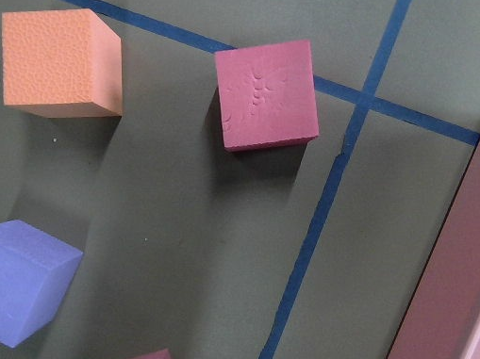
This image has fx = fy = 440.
Question: How broad is the orange cube located at (61,56)? Use a full sentence.
Answer: The span of the orange cube located at (61,56) from edge to edge is 0.080 m.

Question: how far between the orange cube located at (61,56) and the block located at (9,280)
Use a full sentence.
Answer: The direct distance between the orange cube located at (61,56) and the block located at (9,280) works out to 0.151 m.

Question: Estimate depth: the orange cube located at (61,56). Use a full sentence.
Answer: From the viewpoint of this photo, the orange cube located at (61,56) is 0.280 m away.

